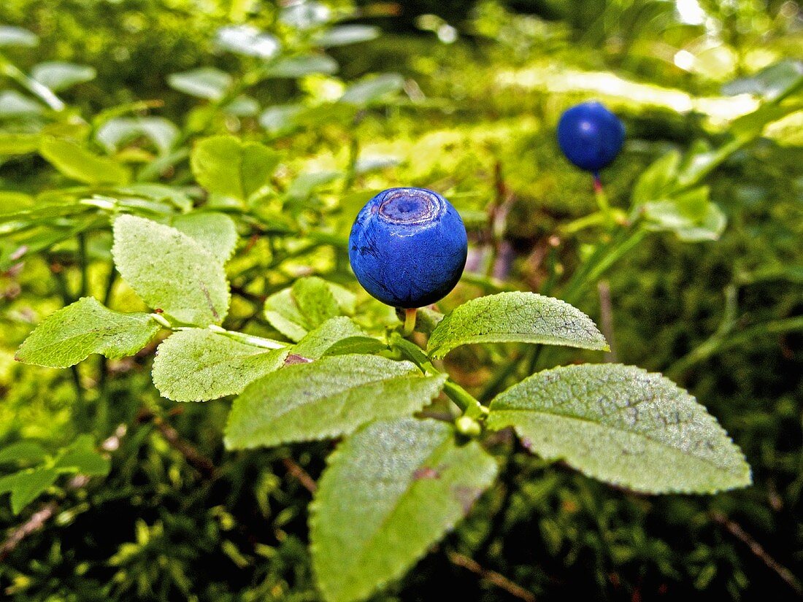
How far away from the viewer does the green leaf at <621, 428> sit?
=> 1.8in
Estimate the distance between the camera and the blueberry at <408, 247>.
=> 2.2in
